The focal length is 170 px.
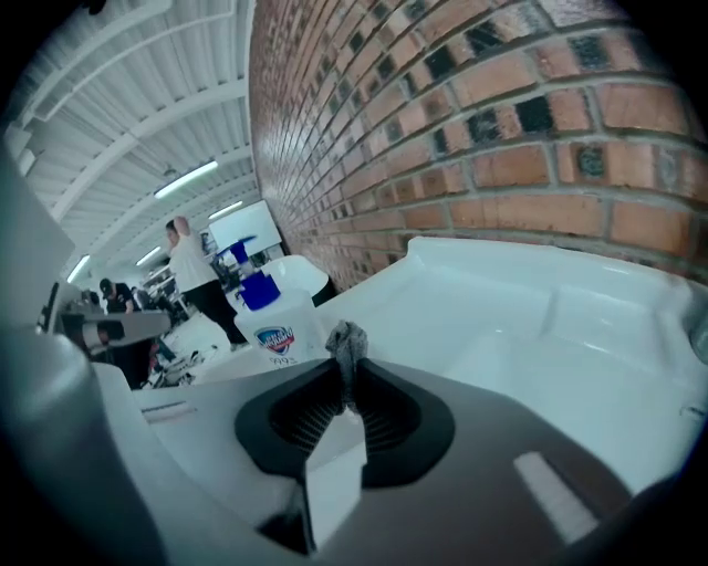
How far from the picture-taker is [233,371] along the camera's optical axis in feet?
0.66

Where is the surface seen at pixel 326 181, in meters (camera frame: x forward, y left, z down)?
(0.581, 0.098, -0.377)

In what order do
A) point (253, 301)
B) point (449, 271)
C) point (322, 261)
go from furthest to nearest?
point (322, 261), point (449, 271), point (253, 301)

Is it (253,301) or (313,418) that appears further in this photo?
(253,301)

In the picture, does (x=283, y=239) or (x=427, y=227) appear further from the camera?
(x=283, y=239)

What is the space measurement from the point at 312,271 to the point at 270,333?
55.44 inches

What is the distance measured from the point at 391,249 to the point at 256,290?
1.316 ft

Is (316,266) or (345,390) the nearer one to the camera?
(345,390)

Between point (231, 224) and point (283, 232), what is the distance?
1.01 meters

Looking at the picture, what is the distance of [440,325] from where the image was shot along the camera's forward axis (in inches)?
7.91

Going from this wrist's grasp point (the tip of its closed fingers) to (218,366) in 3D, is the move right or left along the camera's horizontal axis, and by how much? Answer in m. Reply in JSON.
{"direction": "left", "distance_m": 0.200}

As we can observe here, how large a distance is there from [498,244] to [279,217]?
2.50 meters

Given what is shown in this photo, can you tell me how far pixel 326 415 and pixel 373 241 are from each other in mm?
490

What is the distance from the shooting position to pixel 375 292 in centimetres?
29.8

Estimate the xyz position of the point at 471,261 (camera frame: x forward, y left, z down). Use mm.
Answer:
(239, -195, -31)

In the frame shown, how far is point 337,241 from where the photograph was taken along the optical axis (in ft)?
2.56

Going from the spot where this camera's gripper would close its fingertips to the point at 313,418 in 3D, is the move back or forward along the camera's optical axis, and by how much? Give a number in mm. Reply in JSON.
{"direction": "back", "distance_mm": 32}

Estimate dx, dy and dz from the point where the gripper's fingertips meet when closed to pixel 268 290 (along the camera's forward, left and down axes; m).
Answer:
(0.017, 0.059, -0.045)

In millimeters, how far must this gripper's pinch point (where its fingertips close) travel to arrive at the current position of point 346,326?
22

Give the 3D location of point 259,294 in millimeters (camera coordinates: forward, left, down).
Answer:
(120, 72, 11)

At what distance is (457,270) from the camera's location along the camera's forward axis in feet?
0.86

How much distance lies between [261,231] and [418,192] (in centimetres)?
297.1

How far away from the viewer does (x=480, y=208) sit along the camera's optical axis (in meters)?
0.21

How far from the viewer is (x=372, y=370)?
3.41 inches

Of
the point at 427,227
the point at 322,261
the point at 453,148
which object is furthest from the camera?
the point at 322,261

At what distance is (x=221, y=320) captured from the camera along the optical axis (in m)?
1.42

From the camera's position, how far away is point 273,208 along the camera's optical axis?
7.334 ft
